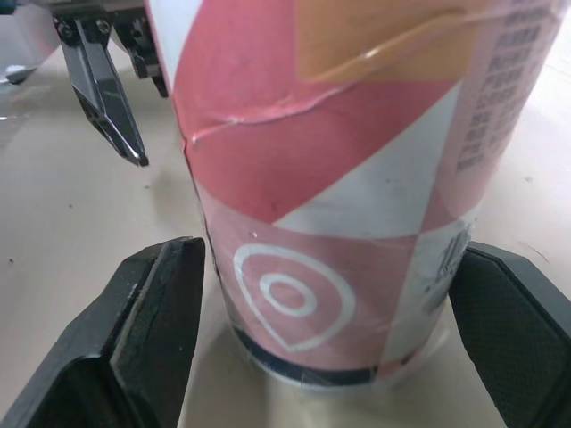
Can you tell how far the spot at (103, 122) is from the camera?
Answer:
around 12.5 cm
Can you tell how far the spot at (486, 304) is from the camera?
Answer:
around 7.5 cm
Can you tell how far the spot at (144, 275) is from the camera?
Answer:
around 6.9 cm
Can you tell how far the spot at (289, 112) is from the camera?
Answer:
around 5.0 cm
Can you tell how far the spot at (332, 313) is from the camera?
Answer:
around 6.9 cm
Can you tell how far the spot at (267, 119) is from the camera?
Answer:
around 5.2 cm
